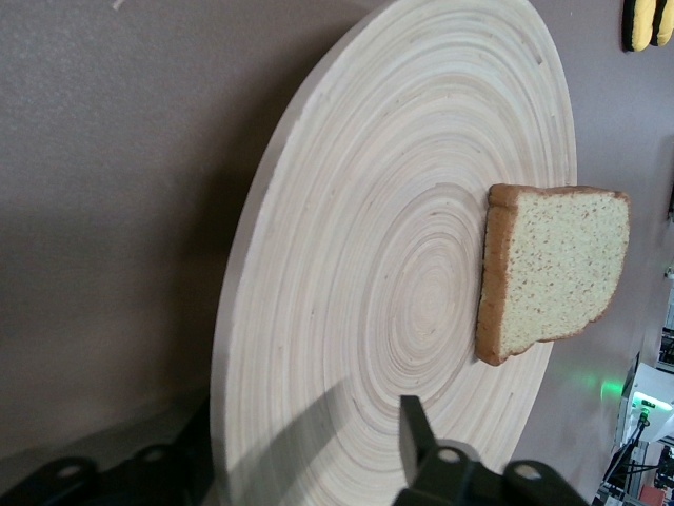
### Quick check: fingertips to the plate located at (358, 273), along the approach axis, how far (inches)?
0.6 inches

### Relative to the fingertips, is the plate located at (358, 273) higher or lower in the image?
higher

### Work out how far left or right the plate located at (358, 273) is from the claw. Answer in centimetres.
right 1.8 centimetres

